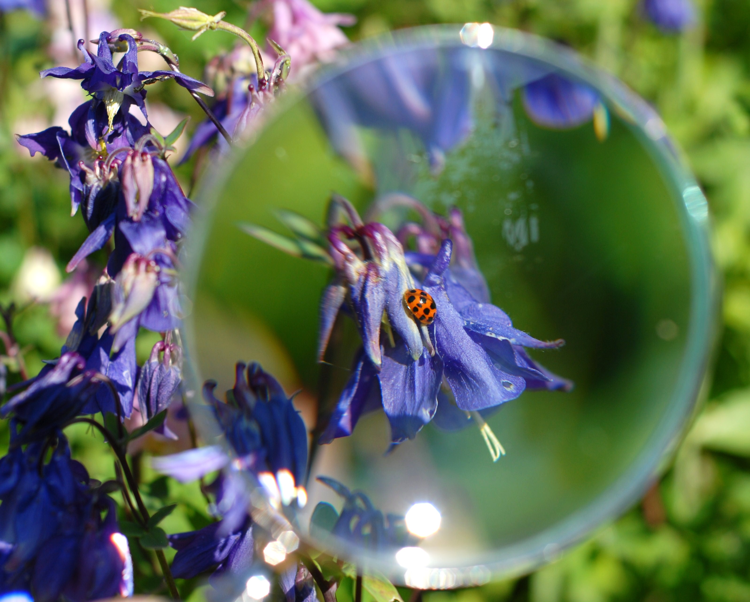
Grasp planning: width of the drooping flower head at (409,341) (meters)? 0.044 m
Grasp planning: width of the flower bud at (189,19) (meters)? 0.007 m
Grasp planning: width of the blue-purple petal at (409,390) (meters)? 0.011 m
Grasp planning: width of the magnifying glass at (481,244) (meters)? 0.100 m
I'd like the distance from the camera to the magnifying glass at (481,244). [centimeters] 20.3 cm
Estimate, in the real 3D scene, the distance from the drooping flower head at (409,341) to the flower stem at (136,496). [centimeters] 6.9 cm
